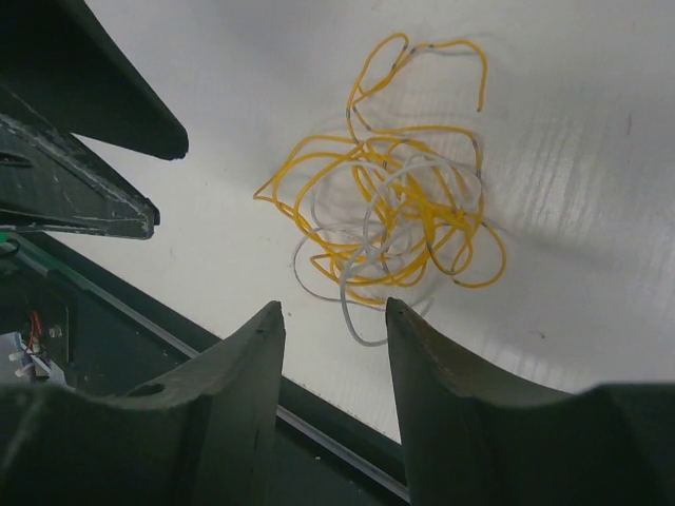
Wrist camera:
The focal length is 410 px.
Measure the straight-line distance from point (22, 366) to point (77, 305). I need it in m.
0.184
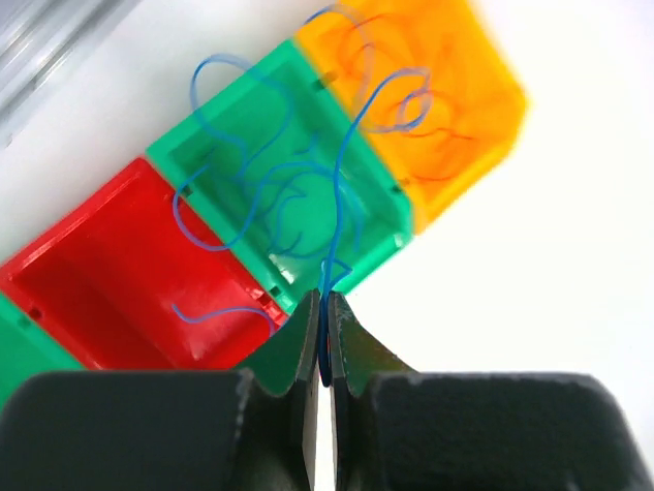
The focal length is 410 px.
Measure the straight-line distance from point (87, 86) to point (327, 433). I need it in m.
0.323
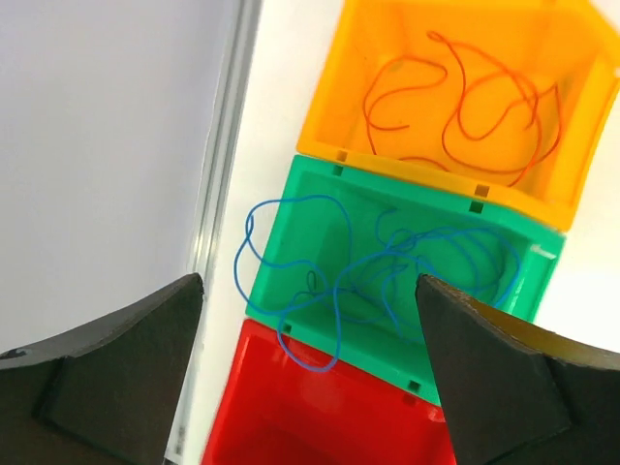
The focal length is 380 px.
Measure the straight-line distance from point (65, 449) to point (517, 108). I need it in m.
0.314
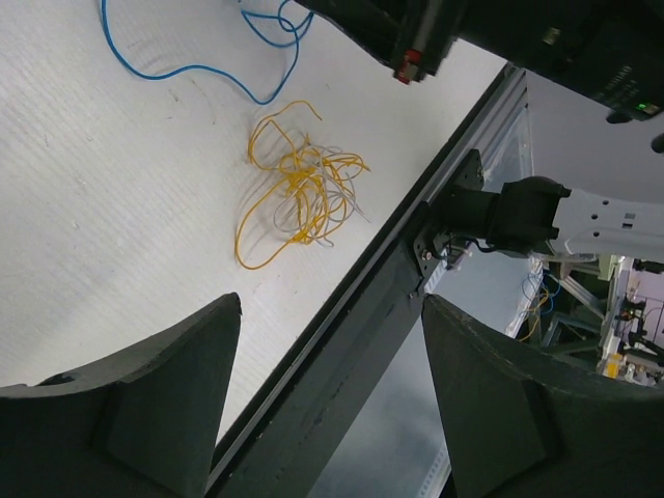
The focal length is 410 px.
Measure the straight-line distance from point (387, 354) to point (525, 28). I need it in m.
0.407
